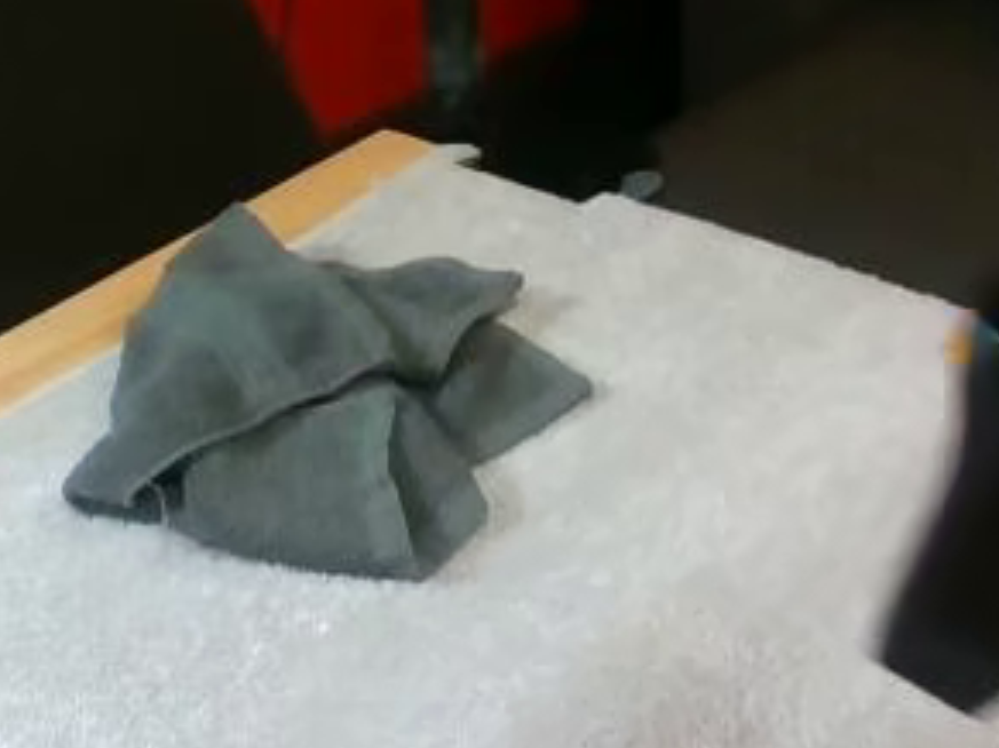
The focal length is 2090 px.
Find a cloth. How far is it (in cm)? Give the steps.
Position in the image: (303, 406)
Edges: (126, 353), (506, 445)
Span in pixels = sqrt((506 - 126)^2 + (445 - 353)^2) = 391 px
Real span ≈ 14.9 cm
Distance = focal length * real span / span in pixels = 2090 * 14.9 / 391 = 79.6 cm
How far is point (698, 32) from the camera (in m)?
1.833
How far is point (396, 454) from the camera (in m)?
0.720
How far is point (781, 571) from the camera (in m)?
0.672
